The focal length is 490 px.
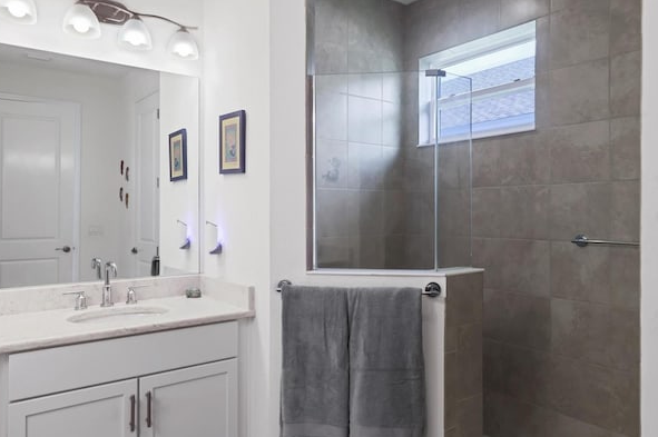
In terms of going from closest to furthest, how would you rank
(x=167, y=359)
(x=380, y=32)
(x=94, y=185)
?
(x=167, y=359) → (x=94, y=185) → (x=380, y=32)

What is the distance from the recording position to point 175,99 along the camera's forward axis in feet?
8.52

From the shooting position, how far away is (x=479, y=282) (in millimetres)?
2122

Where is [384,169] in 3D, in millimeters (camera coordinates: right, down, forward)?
(246, -216, 2176)

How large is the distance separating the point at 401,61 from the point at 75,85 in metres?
1.92

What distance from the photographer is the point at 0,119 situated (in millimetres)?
2153

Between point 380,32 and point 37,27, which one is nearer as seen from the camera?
point 37,27

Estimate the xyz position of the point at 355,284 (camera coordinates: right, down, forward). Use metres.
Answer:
(0.11, 0.28, 2.08)

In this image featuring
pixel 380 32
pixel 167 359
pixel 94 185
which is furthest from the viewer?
pixel 380 32

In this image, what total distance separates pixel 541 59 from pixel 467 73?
0.39m

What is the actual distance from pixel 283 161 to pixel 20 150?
1.16 meters

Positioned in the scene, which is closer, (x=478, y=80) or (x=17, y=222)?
(x=17, y=222)

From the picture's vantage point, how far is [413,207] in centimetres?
214

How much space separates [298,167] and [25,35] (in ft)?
4.35

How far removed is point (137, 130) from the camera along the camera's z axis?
252 cm

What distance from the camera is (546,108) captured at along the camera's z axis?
2485 millimetres

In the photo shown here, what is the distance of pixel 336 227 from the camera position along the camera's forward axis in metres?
2.19

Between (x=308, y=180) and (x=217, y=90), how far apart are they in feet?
2.45

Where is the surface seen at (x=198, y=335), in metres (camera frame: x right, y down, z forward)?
(-0.55, 0.50, 2.11)

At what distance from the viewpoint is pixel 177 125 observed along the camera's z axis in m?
2.63

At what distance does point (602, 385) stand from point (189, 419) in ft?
6.18

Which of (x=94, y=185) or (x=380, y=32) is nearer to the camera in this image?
(x=94, y=185)

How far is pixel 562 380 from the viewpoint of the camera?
245 cm
